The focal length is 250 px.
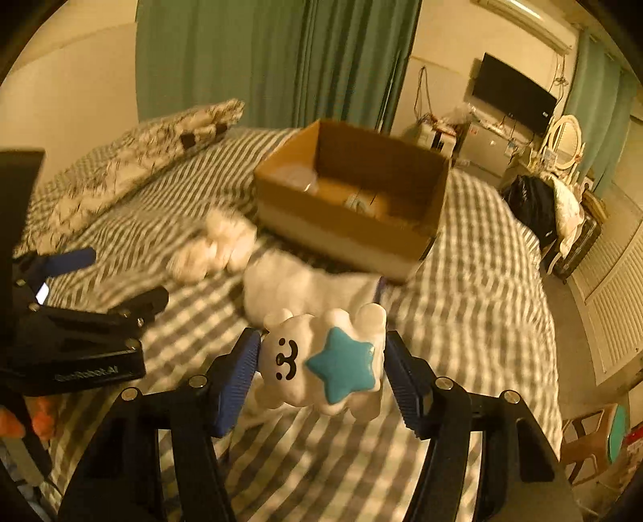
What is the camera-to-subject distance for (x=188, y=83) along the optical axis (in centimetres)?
81.8

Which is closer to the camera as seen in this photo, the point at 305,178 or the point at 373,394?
the point at 373,394

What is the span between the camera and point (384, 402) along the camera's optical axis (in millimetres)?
149

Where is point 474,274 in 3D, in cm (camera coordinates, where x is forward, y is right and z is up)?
(28.6, 20.5, -0.6)

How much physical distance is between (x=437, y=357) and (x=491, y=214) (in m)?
0.284

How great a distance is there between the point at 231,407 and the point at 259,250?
23.9cm

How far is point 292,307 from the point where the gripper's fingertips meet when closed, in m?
0.078

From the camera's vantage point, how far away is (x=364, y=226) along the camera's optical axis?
248mm

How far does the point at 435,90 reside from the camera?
1441mm

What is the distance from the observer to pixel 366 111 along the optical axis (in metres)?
1.839

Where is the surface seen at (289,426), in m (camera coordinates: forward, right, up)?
(0.147, -0.022, -0.109)

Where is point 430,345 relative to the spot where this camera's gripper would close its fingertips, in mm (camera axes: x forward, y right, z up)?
(64, 93, -29)

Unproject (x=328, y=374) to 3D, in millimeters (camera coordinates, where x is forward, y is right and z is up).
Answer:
(85, 3, -39)

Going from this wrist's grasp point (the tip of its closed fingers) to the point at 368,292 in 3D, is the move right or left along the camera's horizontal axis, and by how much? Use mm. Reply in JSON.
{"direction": "right", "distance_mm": 36}

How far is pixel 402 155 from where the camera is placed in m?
0.343

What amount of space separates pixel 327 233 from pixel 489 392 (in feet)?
0.775

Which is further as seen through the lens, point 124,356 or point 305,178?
point 305,178

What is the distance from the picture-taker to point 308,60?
1.585 metres

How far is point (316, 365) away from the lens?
88mm

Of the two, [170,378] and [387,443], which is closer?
[387,443]

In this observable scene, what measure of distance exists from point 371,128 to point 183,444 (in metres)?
2.336

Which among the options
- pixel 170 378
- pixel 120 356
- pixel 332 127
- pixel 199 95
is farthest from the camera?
pixel 199 95

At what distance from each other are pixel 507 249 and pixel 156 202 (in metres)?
0.629

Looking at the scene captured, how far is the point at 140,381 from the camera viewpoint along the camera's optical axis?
0.126m

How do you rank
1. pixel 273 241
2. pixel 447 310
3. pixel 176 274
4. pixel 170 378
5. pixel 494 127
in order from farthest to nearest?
pixel 494 127 > pixel 273 241 > pixel 447 310 > pixel 176 274 > pixel 170 378

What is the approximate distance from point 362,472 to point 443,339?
13.7 centimetres

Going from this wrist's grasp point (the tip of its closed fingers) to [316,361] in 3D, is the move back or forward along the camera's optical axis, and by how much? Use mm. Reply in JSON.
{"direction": "back", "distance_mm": 40}
